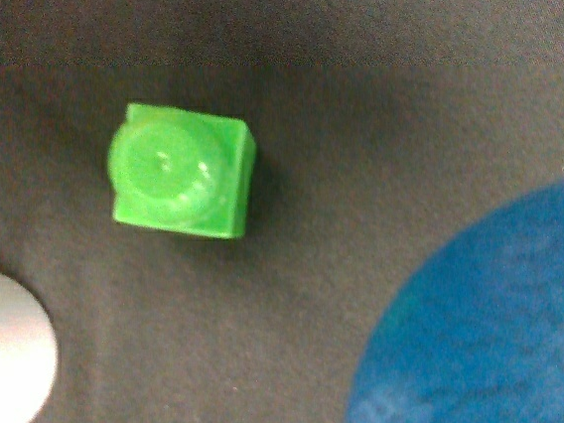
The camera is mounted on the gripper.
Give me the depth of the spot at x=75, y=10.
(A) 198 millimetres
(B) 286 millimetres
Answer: A
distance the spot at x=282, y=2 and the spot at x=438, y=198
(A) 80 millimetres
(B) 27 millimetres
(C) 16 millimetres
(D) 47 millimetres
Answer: A
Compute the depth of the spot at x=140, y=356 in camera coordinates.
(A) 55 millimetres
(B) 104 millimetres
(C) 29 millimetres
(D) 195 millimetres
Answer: D
